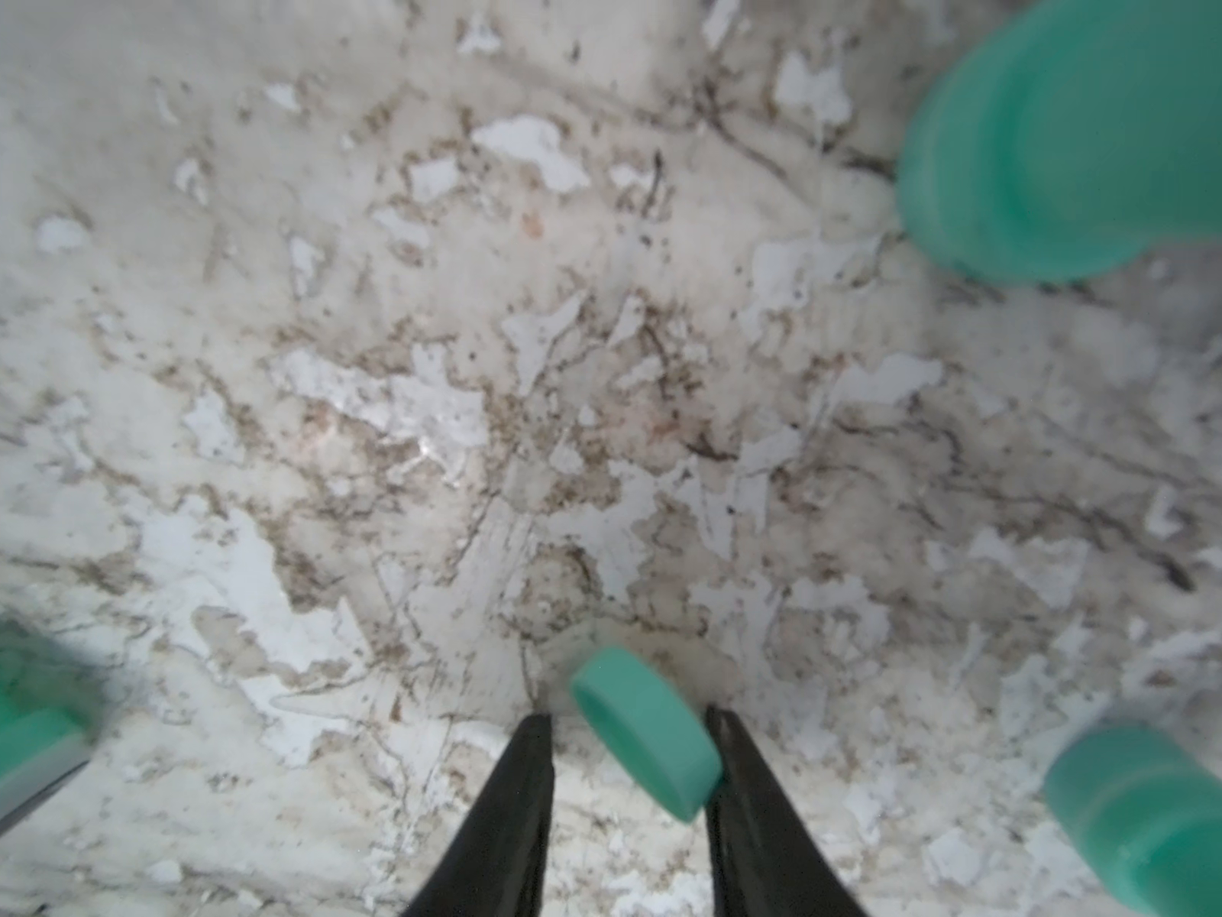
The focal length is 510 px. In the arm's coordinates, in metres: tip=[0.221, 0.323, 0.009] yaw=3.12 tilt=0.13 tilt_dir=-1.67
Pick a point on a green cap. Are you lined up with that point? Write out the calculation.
Green cap: at (680, 759)
Going straight down, the gripper lands at: (618, 748)
Error right in the picture ~ 0.010 m
Error up in the picture ~ 0.013 m (as if seen from straight overhead; perspective puts the point's pixel below the landing spot)
Picture right, in the arm's axes = (cos(yaw), sin(yaw)) = (cos(3.12), sin(3.12)) = (-1.000, 0.022)
Picture up, in the arm's axes = (-sin(yaw), cos(yaw)) = (-0.022, -1.000)
Move = error right * picture right + error up * picture up = 0.010 * (-1.000, 0.022) + 0.013 * (-0.022, -1.000) = (-0.010, -0.013) m
Goal = tip + move = (0.221, 0.323) + (-0.010, -0.013) = (0.211, 0.310) m
Distance to move = sqrt((-0.010)**2 + (-0.013)**2) = 0.016 m
Lined up (within 0.02 m)? 0.016 < 0.02, so yes
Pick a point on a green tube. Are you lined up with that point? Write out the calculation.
Green tube: at (1128, 125)
Going straight down, the gripper lands at: (618, 748)
Error right in the picture ~ 0.040 m
Error up in the picture ~ 0.089 m
Picture right, in the arm's axes = (cos(yaw), sin(yaw)) = (cos(3.12), sin(3.12)) = (-1.000, 0.022)
Picture up, in the arm's axes = (-sin(yaw), cos(yaw)) = (-0.022, -1.000)
Move = error right * picture right + error up * picture up = 0.040 * (-1.000, 0.022) + 0.089 * (-0.022, -1.000) = (-0.042, -0.088) m
Goal = tip + move = (0.221, 0.323) + (-0.042, -0.088) = (0.179, 0.235) m
Distance to move = sqrt((-0.042)**2 + (-0.088)**2) = 0.098 m
Lined up (within 0.02 m)? 0.098 >= 0.02, so no
